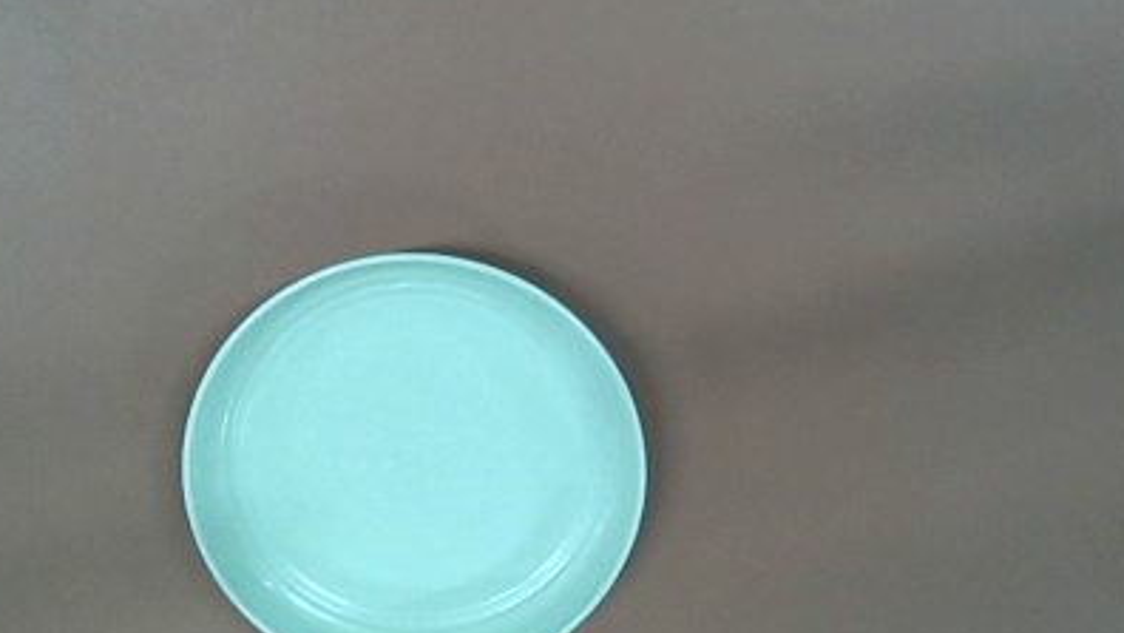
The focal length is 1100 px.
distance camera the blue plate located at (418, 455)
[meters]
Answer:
0.490m
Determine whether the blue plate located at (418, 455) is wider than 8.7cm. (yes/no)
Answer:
yes
